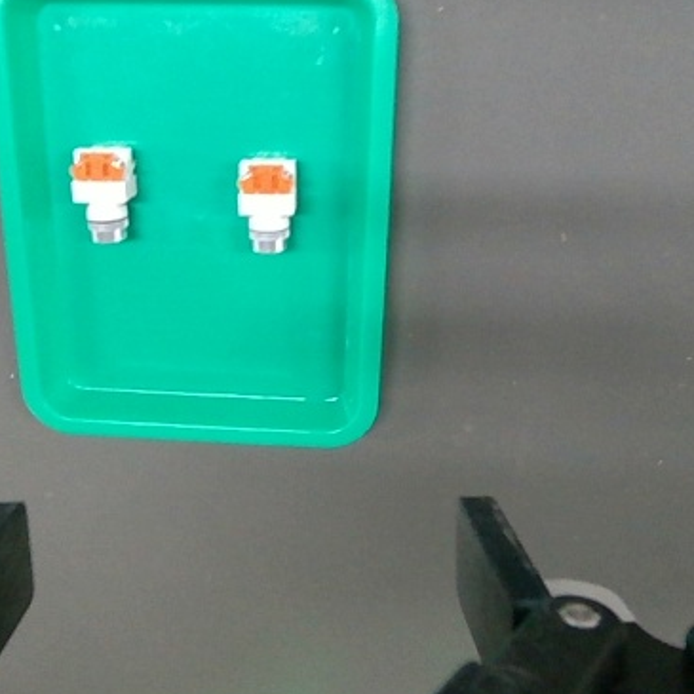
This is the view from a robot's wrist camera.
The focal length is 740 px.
Q1. Give me the side offset to the green tray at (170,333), measured from the fingertips. Use a full sentence.
A1. Laterally, the green tray lies away from the gripper tips by 83 mm left.

Q2. how far till the fingertips are even with the green tray
Use a full sentence.
A2. Along the tool axis, the green tray sits beyond the tool tip by 390 mm.

